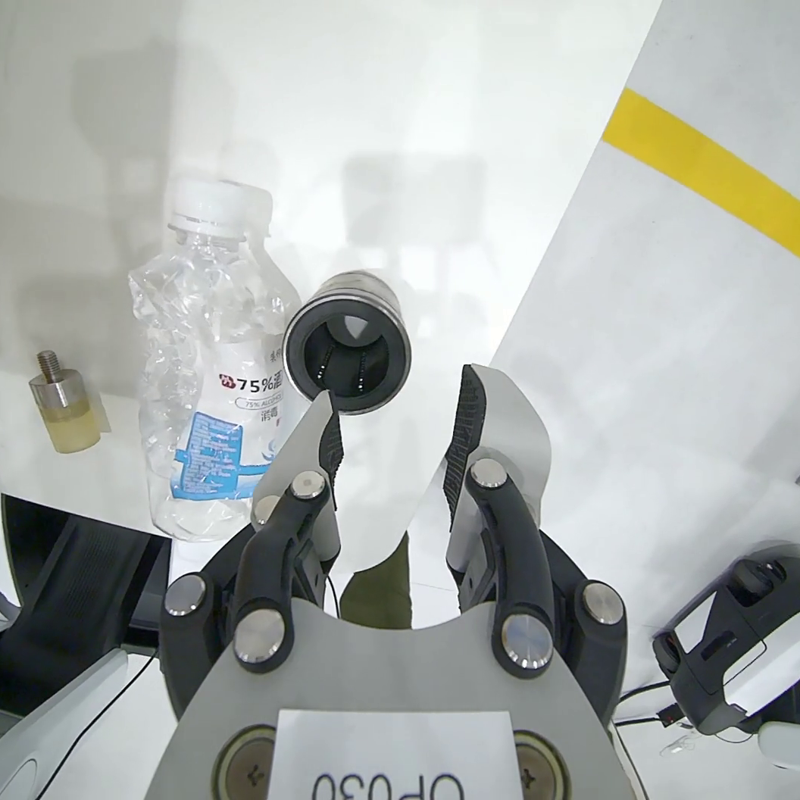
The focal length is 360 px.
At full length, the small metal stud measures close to 6 cm.
